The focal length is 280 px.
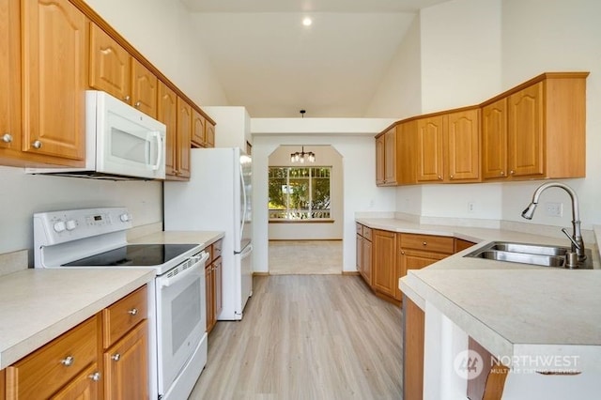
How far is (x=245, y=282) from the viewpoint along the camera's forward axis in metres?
3.12

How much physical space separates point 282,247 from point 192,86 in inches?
179

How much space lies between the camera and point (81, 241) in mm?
1671

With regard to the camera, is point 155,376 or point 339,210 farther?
point 339,210

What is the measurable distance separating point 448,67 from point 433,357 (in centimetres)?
340

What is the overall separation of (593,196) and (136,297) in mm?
3003

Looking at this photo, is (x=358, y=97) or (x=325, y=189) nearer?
(x=358, y=97)

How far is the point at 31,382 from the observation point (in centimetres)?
76

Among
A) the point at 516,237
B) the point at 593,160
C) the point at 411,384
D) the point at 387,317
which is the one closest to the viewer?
the point at 411,384

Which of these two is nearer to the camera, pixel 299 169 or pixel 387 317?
pixel 387 317

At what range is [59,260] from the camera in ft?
4.91

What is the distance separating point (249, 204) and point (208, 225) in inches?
24.9

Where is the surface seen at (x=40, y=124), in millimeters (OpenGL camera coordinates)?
(-1005, 293, -1092)

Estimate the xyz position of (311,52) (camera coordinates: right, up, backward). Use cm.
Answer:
(16, 221, -422)

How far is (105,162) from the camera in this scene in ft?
4.50

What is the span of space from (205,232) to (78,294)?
1620mm

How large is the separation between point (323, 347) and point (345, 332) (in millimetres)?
345

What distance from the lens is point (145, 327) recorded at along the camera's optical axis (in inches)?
53.6

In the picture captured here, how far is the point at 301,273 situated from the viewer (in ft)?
15.3

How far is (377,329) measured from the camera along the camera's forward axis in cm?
270

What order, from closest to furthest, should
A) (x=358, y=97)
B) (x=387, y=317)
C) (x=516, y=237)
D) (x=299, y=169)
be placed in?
(x=516, y=237) < (x=387, y=317) < (x=358, y=97) < (x=299, y=169)

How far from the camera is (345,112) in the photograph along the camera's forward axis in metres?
6.28

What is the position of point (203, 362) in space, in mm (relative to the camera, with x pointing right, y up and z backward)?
(-708, -1187, -2055)
